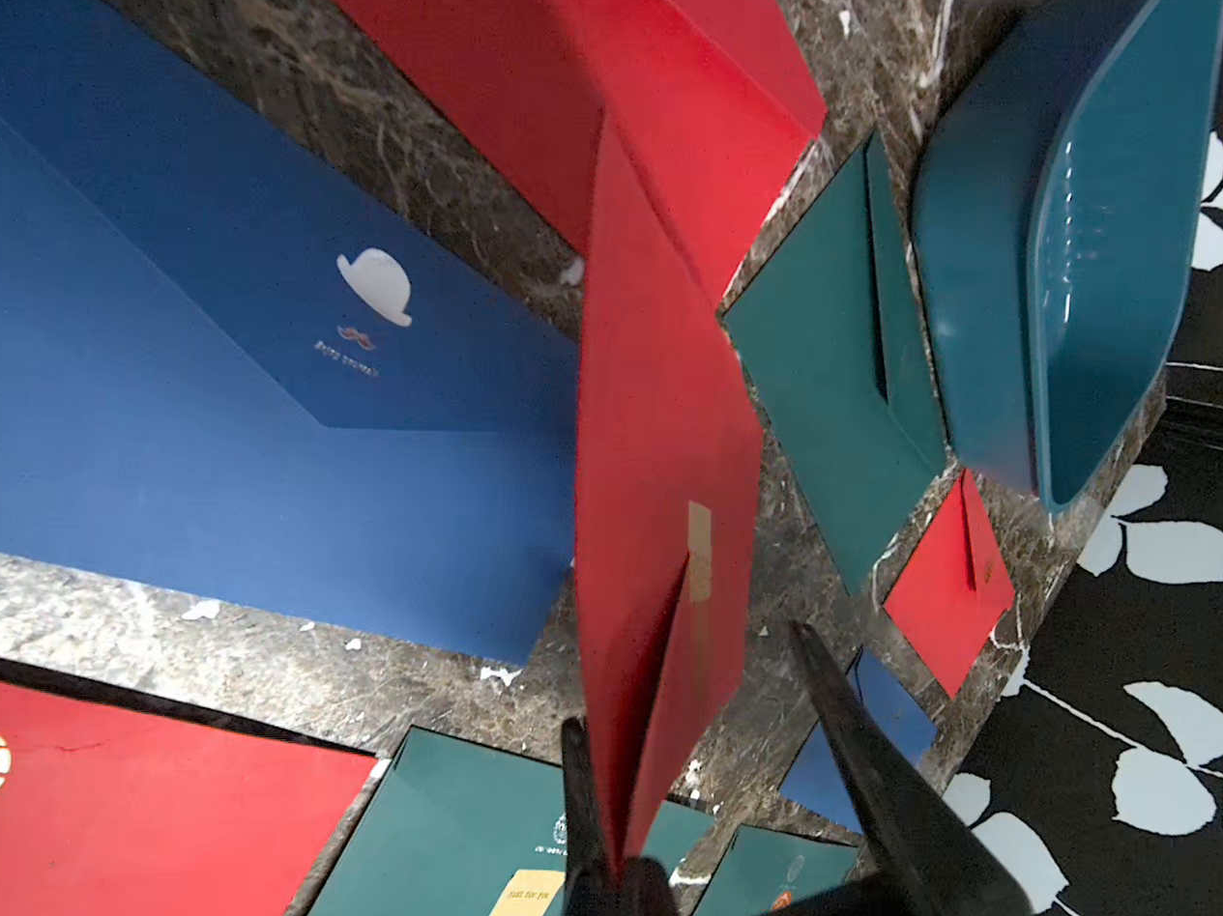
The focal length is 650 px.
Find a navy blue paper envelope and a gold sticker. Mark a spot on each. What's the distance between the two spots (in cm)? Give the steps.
Navy blue paper envelope: pixel (70, 330), depth ~ 14.2 cm
Gold sticker: pixel (534, 886), depth ~ 30.8 cm
Difference across the image ~ 21.8 cm
Depth difference = 30.8 - 14.2 = 16.6 cm
Straight-line distance = sqrt(difference across the image**2 + depth difference**2) = sqrt(21.8**2 + 16.6**2) = 27.4 cm
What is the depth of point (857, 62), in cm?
26.1
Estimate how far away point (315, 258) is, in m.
0.17
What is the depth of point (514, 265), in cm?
20.2
